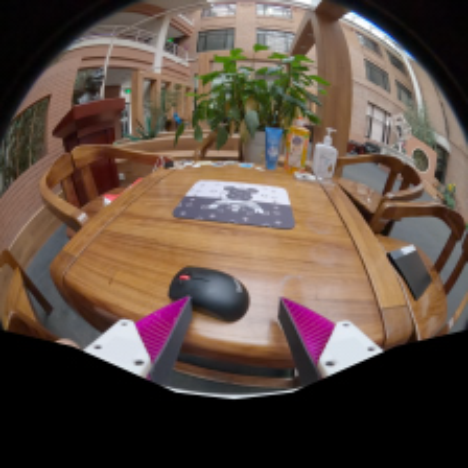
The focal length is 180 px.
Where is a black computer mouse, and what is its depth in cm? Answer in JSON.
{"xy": [218, 295], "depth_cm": 18.8}
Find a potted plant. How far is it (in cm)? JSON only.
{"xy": [245, 101], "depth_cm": 86.6}
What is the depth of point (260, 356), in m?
0.161
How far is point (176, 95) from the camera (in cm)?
472.6
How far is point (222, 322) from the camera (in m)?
0.189
